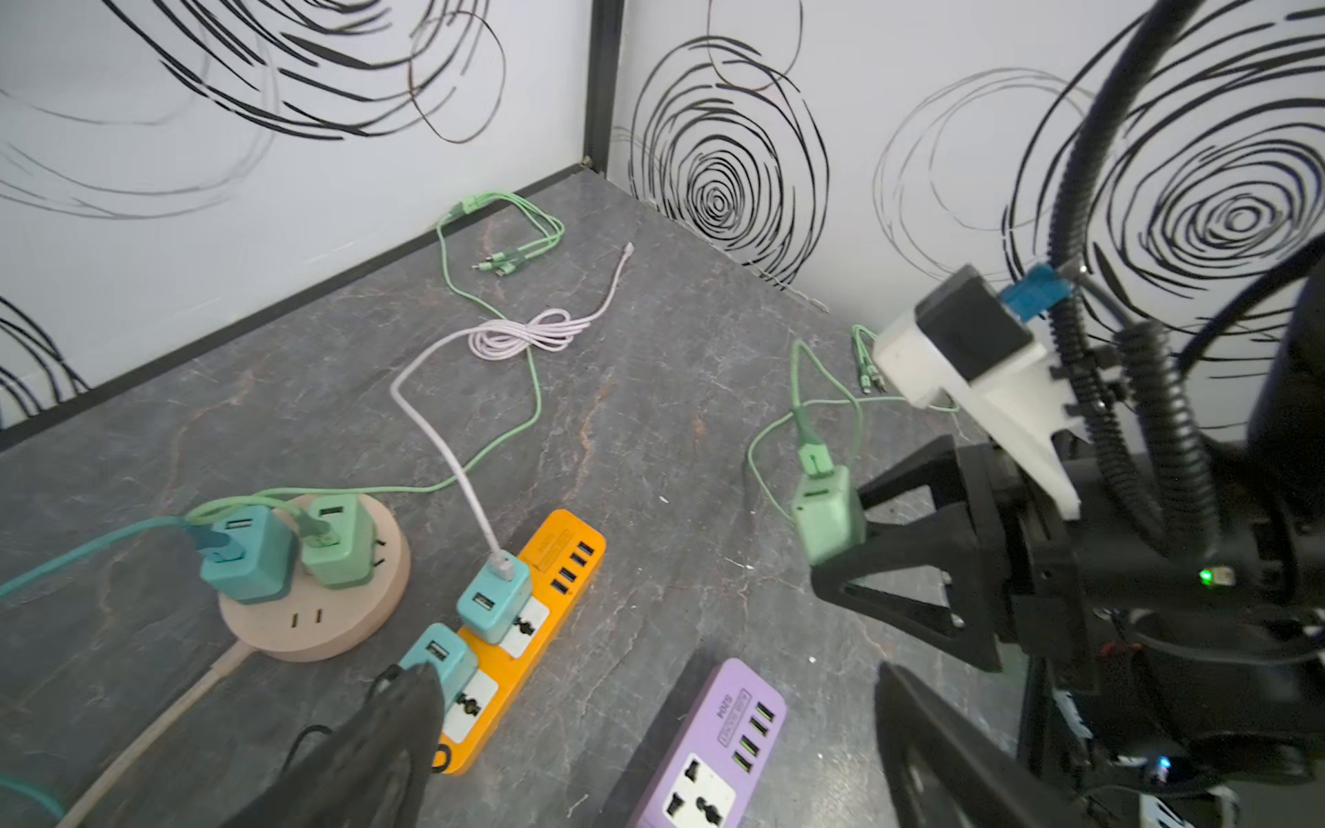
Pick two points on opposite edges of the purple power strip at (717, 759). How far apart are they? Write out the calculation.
Physical size ≈ 5.3 cm
Edge pixels: (678, 738), (757, 781)
Size in the image = √((757 - 678)² + (781 - 738)²) = 90 px
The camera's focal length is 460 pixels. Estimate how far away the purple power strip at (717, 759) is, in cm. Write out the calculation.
Distance from the camera = focal length × physical size / size in the image = 460 × 5.3 / 90 = 27.1 cm
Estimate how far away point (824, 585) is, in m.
0.232
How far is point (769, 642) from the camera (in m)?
0.357
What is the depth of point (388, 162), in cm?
48.9
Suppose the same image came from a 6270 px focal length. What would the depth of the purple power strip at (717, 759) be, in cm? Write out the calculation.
Distance from the camera = focal length × physical size / size in the image = 6270 × 5.3 / 90 = 369.2 cm
